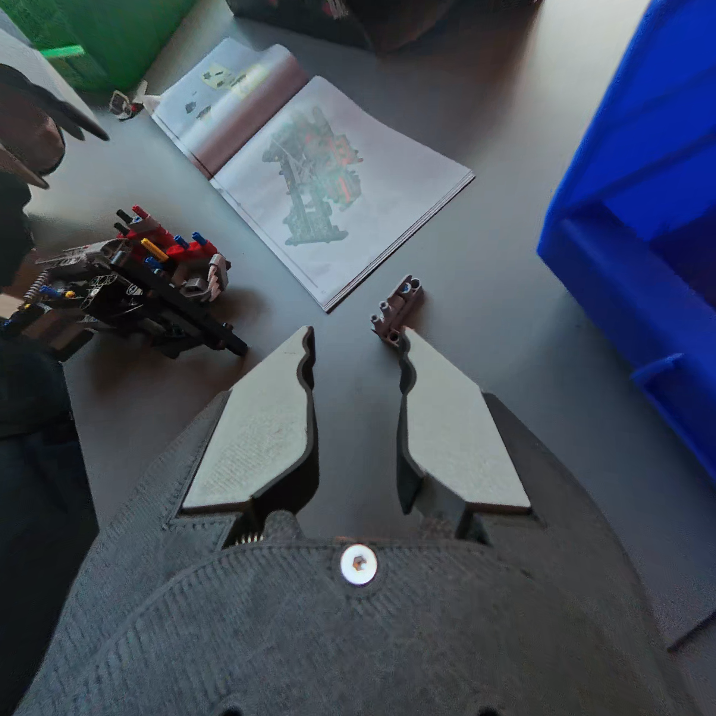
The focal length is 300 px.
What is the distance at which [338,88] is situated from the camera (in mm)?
258

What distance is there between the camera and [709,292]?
0.418 feet

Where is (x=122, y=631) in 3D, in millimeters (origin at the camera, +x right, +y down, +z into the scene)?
(-34, 39, 43)

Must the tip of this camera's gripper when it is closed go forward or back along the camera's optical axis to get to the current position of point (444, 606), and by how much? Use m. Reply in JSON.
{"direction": "back", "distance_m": 0.108}

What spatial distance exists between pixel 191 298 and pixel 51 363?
0.576 feet

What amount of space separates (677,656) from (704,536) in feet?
0.136

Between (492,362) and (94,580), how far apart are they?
0.154 meters

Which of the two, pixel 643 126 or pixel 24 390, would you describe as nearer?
pixel 643 126

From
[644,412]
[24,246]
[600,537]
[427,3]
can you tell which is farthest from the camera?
[24,246]

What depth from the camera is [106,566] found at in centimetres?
5.2

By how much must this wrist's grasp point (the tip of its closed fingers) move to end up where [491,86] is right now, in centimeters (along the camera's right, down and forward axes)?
(9.1, -17.1, 5.2)

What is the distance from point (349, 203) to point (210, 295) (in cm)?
11.7

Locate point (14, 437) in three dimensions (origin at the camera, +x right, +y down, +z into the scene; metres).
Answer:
(-0.244, 0.057, 0.213)

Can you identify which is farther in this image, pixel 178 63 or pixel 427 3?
pixel 178 63

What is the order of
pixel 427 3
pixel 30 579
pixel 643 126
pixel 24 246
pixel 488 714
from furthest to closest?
pixel 24 246
pixel 427 3
pixel 30 579
pixel 643 126
pixel 488 714

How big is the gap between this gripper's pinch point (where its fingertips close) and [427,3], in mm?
266

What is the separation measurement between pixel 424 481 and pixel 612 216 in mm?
111

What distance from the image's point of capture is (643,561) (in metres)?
0.112

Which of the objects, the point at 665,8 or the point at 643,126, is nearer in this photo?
the point at 665,8

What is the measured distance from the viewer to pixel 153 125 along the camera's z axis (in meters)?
0.347

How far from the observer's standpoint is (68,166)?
0.389m

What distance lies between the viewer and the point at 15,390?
0.233 metres

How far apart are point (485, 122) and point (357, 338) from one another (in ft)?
0.548

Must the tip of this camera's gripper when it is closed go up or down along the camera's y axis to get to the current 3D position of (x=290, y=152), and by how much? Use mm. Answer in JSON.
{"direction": "up", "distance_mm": 151}

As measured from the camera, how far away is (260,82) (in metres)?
0.260

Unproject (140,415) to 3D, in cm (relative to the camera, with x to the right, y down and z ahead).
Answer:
(-15.7, 4.2, 21.7)

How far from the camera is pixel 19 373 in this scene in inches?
9.64
